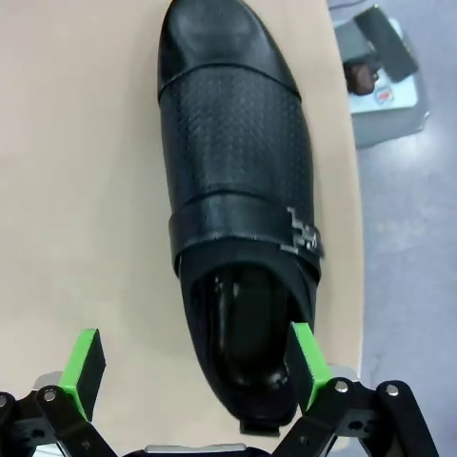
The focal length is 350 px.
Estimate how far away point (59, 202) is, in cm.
26.0
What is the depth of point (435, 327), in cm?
112.0
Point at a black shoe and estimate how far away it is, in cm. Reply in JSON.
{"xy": [245, 242], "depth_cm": 15.5}
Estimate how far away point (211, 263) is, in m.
0.157
